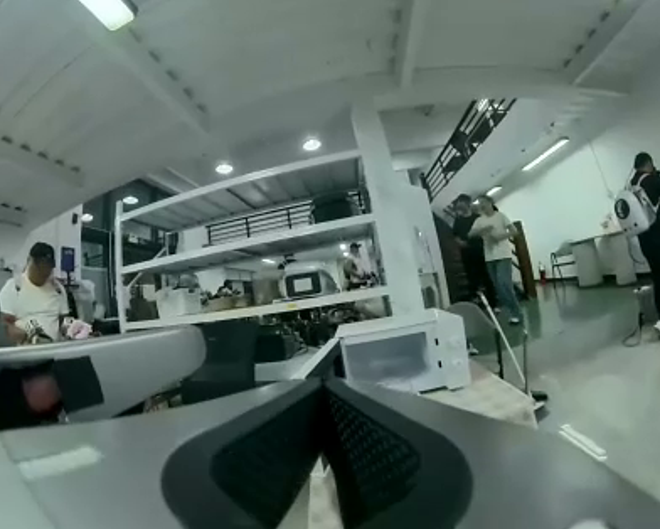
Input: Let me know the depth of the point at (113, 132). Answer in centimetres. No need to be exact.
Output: About 189 cm
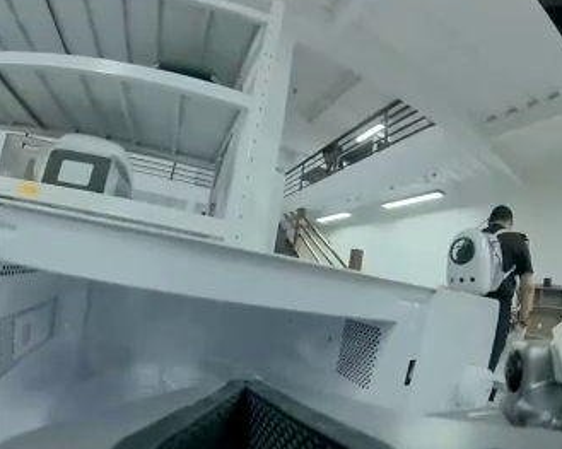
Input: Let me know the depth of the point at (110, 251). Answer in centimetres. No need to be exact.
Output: About 11 cm
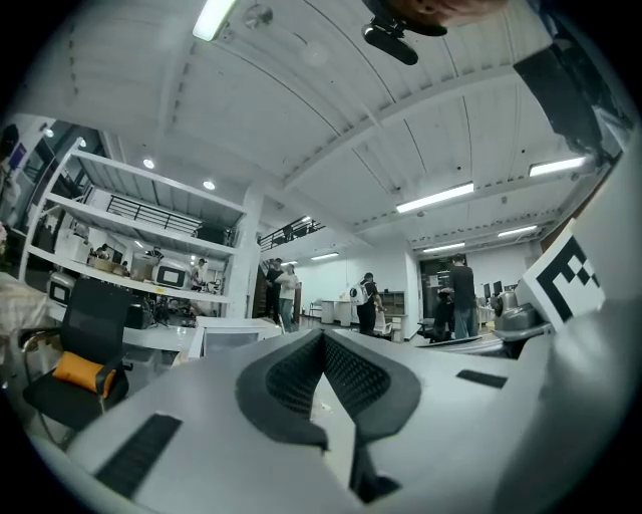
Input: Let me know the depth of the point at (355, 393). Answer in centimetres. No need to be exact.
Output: About 6 cm
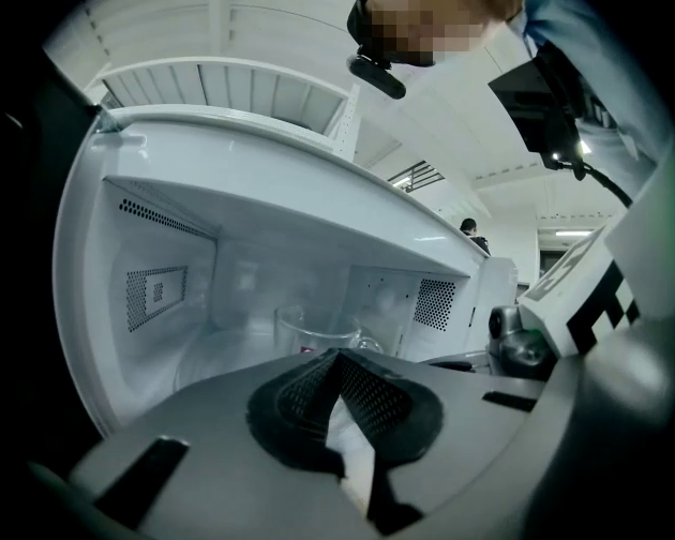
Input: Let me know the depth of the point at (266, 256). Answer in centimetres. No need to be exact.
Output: About 29 cm
